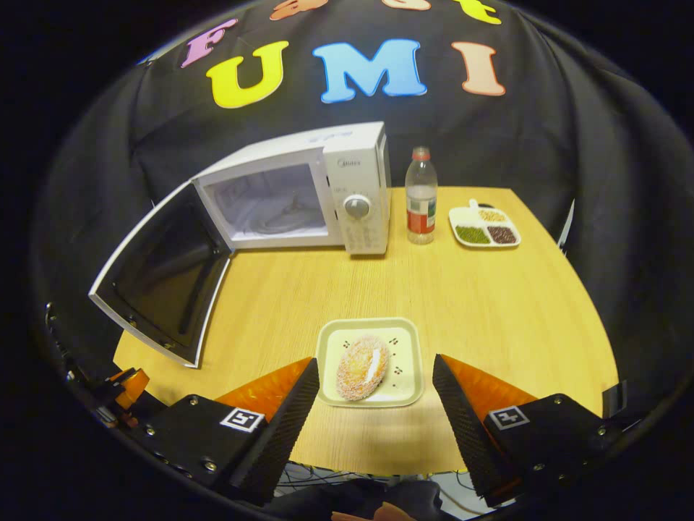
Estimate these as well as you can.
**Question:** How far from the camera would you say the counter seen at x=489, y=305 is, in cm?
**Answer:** Looks like 32.0 centimeters.

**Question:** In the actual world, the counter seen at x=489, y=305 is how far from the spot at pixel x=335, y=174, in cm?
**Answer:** 34.5 centimeters or so.

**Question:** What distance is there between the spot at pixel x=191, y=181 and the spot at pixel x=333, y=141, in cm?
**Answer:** Straight line: 33.0 centimeters.

